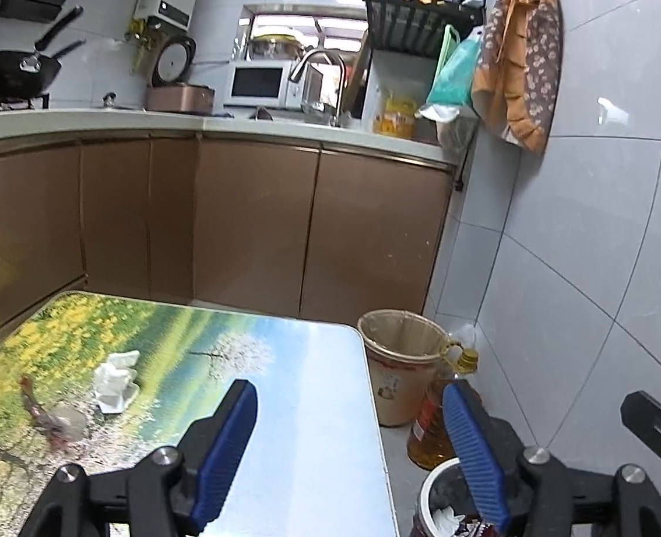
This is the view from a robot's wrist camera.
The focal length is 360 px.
does the surface at [464, 134] sit closer to the lens than the surface at [220, 265] does -> yes
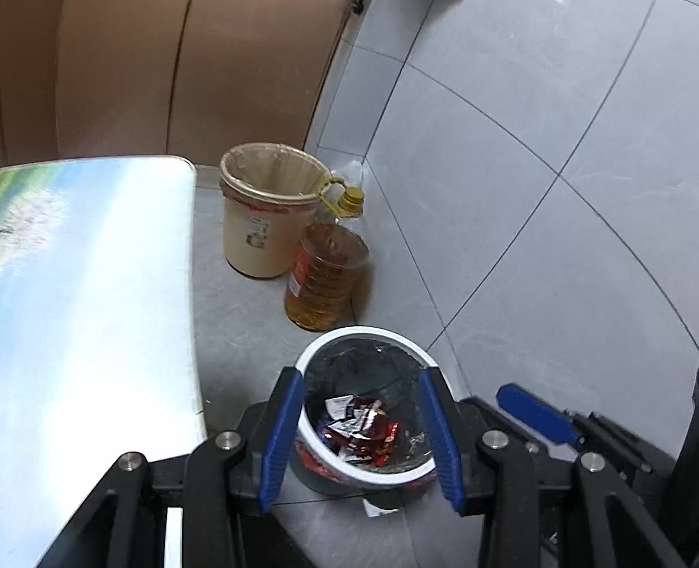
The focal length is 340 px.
does the surface at [454, 227] sit closer to the lens than the surface at [605, 130] does -> no
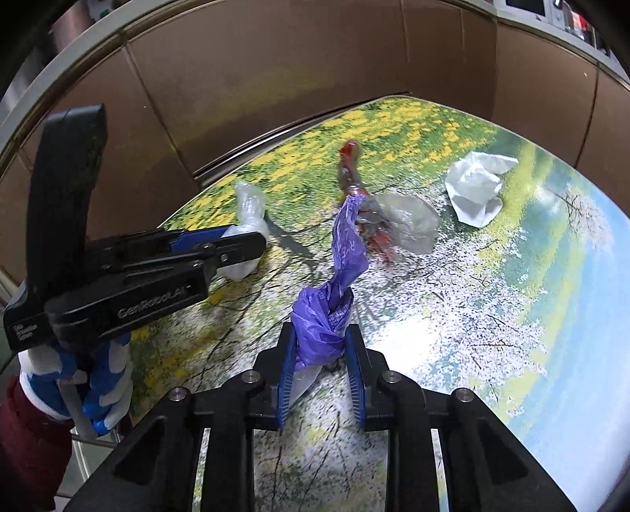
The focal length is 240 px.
does the surface at [316, 403] sit closer to the lens than the surface at [314, 60] does -> yes
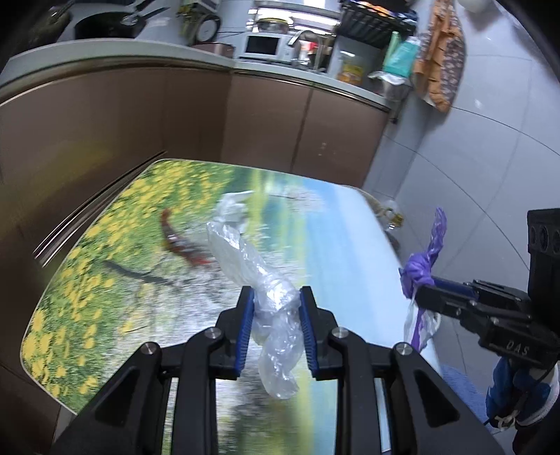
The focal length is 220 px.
does the surface at [246, 149] sit closer to the lens than the surface at [296, 116] does -> no
